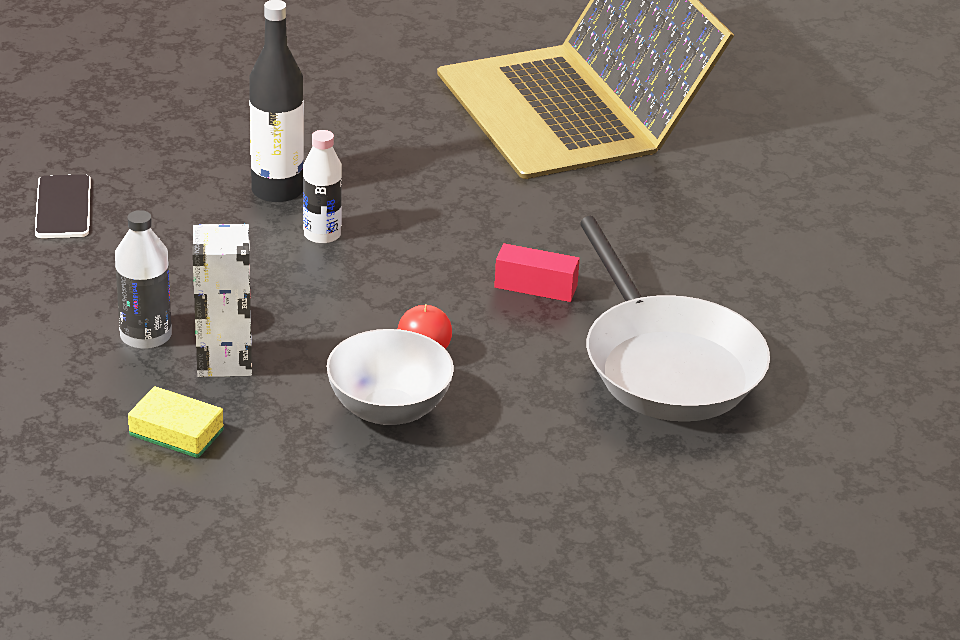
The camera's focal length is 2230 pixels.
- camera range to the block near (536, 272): 3.05 m.
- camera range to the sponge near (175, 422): 2.76 m.
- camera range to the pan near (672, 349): 2.98 m.
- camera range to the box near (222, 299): 2.82 m.
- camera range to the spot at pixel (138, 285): 2.88 m.
